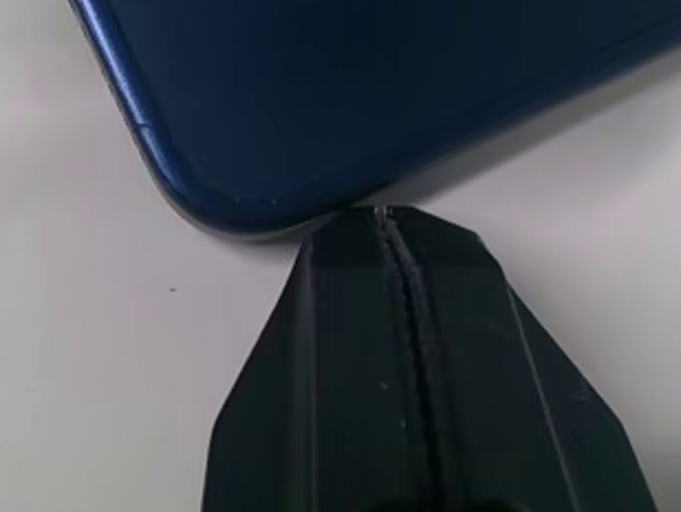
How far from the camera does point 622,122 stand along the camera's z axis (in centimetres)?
9.9

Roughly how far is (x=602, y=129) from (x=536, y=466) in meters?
0.050

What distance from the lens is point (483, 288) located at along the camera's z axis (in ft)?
0.247

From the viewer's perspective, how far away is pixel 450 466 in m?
0.061

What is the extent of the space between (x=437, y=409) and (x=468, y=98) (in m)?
0.042

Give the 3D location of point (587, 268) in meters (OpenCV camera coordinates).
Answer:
(0.029, 0.001, 0.105)

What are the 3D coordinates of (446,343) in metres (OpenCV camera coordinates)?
(0.008, 0.007, 0.069)

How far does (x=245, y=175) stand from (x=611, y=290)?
4.5cm

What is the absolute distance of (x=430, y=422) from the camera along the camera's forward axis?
0.210ft

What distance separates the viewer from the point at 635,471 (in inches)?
2.59

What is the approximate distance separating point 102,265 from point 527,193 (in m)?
0.051

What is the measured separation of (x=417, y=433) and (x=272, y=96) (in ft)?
0.146

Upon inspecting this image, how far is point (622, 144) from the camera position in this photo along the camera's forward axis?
10.0cm

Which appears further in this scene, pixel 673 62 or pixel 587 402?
pixel 673 62

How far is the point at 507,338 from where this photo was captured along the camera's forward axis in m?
0.071

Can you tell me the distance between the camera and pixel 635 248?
0.346ft

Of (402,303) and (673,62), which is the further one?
(673,62)

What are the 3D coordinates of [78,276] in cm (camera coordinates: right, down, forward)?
(-3.1, 0.2, 10.3)

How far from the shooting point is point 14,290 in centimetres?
10.2
